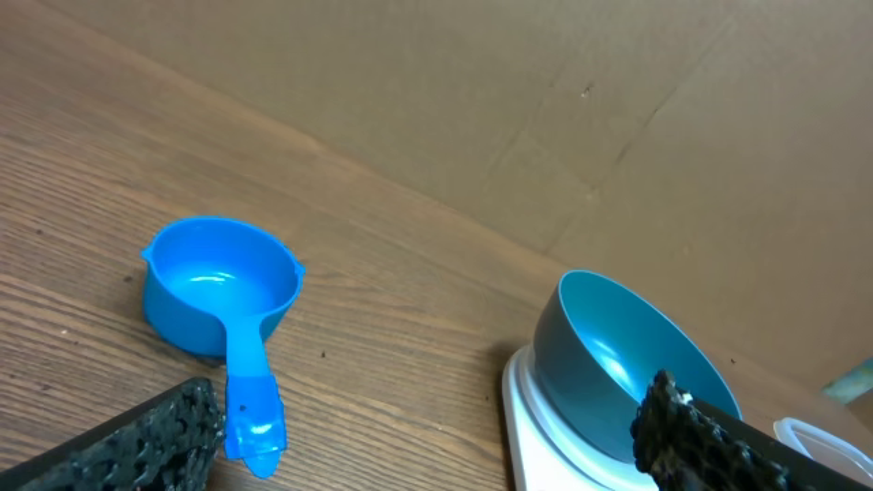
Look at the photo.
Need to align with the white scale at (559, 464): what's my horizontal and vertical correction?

Needs 8.7 centimeters right and 20.4 centimeters down to point at the white scale at (559, 464).

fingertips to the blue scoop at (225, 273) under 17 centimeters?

no

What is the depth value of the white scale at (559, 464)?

Looks like 31.3 centimeters.

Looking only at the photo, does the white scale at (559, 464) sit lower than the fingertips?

Yes.

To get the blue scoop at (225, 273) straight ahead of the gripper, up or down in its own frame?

For pointing at the blue scoop at (225, 273), the required vertical shift in the gripper's frame is down.

